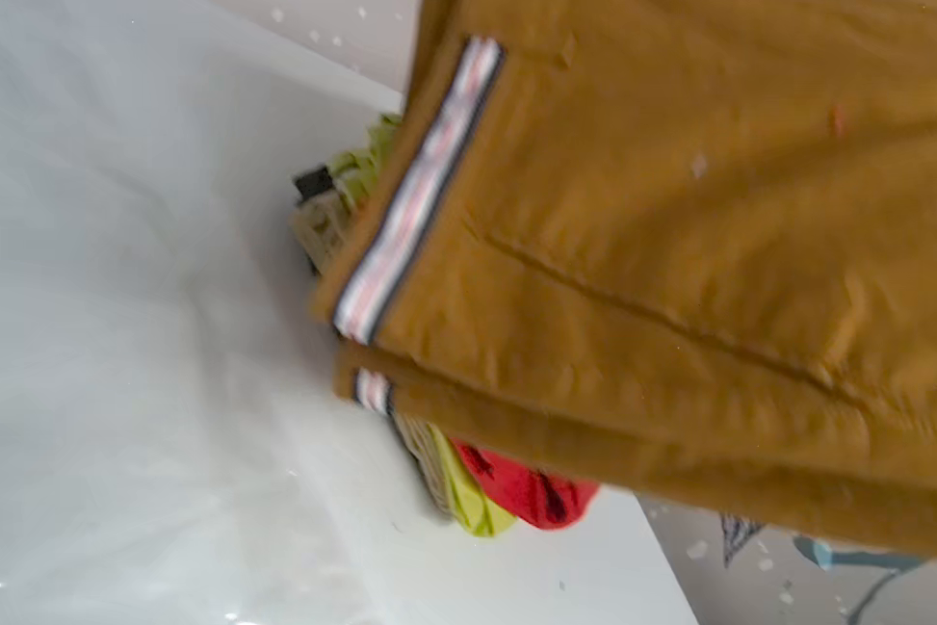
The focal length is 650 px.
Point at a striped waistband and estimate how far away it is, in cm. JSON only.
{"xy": [431, 169], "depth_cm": 25.0}
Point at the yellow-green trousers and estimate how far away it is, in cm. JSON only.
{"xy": [469, 509], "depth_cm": 44.3}
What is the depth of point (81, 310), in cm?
35.1
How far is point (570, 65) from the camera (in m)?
0.260
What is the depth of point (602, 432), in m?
0.225
